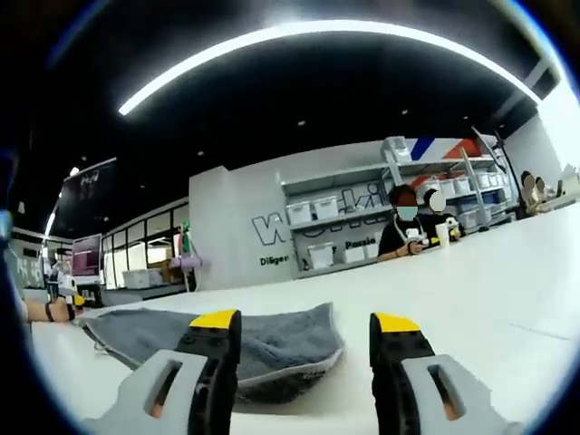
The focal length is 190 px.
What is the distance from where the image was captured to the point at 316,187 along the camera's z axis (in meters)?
2.71

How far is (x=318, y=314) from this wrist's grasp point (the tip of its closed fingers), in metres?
0.23

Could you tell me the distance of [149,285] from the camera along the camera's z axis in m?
1.83

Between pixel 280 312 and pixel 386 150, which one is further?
pixel 386 150

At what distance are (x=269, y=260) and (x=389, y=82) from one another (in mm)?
3157

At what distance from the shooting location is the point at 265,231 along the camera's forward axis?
292.4 centimetres

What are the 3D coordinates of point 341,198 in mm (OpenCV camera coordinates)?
(608, -447, 2906)

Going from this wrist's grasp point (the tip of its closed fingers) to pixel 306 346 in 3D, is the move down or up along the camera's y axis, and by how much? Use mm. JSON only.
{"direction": "down", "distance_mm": 104}

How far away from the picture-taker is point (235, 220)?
294.0 cm

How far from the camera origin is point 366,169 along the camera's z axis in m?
2.35

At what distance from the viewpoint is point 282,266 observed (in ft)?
9.29

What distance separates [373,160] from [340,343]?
326.0cm

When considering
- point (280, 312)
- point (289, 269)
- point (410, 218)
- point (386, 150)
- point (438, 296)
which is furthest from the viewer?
point (289, 269)

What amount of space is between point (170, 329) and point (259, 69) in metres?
2.29

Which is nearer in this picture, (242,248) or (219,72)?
(219,72)

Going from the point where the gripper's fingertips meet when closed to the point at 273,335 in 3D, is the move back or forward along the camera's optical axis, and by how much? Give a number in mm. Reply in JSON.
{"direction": "forward", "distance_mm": 145}

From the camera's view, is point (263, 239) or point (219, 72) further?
point (263, 239)

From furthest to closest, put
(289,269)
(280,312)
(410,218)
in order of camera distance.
(289,269) > (410,218) > (280,312)

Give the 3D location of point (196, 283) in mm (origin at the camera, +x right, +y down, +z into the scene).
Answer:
(-1716, 915, 2663)

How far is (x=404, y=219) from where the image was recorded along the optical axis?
128.6cm

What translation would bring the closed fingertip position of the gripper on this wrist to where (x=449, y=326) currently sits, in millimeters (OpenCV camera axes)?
(165, 64, 26)

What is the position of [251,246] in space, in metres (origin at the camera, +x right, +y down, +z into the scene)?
(-0.786, 0.299, 2.893)

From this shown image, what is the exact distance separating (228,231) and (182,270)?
940 mm

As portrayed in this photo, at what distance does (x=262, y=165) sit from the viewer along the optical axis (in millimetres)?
3114

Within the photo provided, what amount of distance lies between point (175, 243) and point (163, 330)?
4.11 m

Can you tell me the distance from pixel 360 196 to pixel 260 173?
1683 millimetres

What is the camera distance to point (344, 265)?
2188 millimetres
